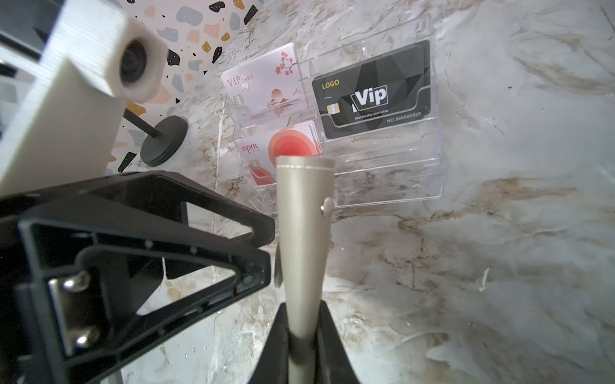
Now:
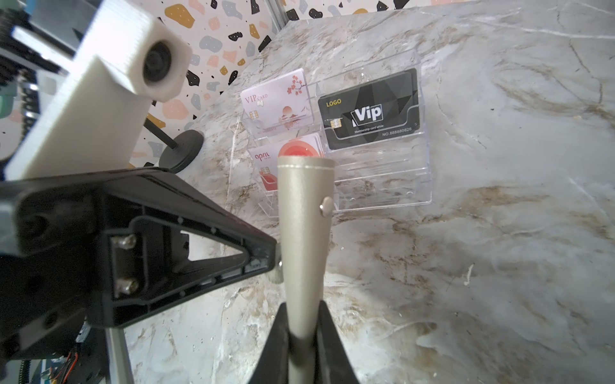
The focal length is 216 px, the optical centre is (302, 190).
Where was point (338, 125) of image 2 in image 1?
[336, 110]
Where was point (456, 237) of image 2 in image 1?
[470, 237]
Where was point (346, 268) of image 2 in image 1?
[347, 271]
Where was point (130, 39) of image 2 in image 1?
moved
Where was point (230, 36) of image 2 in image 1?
[211, 7]
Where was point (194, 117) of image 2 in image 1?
[177, 101]
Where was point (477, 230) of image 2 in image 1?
[493, 229]
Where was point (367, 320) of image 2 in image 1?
[371, 329]
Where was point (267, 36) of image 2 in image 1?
[253, 6]
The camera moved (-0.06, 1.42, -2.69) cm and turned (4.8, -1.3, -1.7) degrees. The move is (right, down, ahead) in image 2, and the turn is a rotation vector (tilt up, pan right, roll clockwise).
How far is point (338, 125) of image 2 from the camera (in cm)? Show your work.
Same point in image 1: (336, 110)
Lens distortion: small
Without the rotation = (336, 110) rotated by (-4.8, 1.3, 1.7) degrees = (342, 131)
Disparity in y = 131 − 125 = 6 px, too small to triangulate
Depth ≈ 23.2 cm
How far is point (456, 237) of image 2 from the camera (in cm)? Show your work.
Same point in image 1: (470, 237)
Lens distortion: small
Without the rotation = (470, 237) rotated by (-4.8, 1.3, 1.7) degrees = (480, 263)
Disparity in y = 263 − 237 = 26 px
Pixels from centre = 263 − 190 = 73 px
Depth = (focal length × move down − pixels from centre × move ahead) / disparity = (216 × 1.42 − 73 × (-2.69)) / 26 = (306.72 − (-196.37)) / 26 = 503.09 / 26 = 19.3 cm
